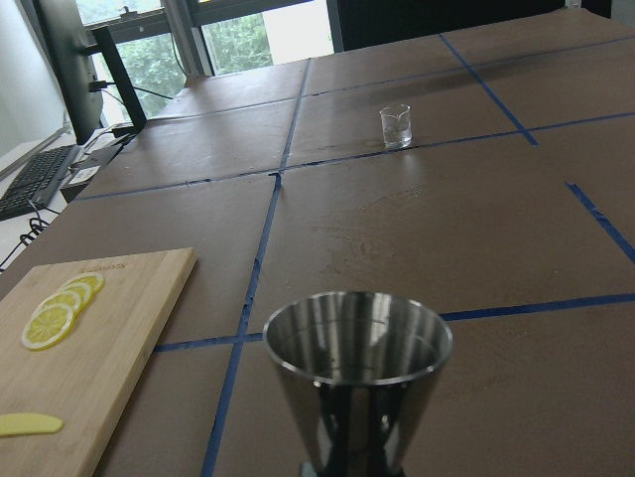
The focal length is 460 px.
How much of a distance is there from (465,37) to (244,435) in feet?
4.078

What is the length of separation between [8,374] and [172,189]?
16.24 inches

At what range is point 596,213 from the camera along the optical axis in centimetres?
52.3

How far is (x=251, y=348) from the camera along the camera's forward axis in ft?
1.480

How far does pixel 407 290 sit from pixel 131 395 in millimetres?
285

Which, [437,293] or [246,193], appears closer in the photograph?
[437,293]

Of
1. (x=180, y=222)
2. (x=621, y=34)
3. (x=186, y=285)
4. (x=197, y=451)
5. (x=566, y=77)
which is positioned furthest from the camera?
(x=621, y=34)

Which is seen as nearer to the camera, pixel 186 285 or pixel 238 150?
pixel 186 285

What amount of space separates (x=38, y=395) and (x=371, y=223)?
0.405 m

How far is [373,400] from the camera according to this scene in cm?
16.0

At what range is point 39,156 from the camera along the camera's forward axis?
1389mm

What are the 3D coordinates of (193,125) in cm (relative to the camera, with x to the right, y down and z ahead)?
(-28.9, -26.8, 107.5)

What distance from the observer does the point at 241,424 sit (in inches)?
15.02

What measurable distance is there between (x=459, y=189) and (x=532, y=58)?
581 millimetres

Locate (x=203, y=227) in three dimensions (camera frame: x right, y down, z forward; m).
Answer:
(-0.166, -0.020, 0.670)

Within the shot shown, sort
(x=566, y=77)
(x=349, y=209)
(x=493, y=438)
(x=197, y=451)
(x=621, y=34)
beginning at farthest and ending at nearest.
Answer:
(x=621, y=34)
(x=566, y=77)
(x=349, y=209)
(x=197, y=451)
(x=493, y=438)

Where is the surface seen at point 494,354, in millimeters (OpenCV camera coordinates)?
(150, 96, 393)

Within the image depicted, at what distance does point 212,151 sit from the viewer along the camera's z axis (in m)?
0.913

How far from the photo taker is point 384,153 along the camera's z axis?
0.758 m

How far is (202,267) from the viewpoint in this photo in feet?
1.915

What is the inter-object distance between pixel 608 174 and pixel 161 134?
2.916 feet

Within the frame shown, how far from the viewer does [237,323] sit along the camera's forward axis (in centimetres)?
48.5

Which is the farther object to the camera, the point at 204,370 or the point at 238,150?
the point at 238,150
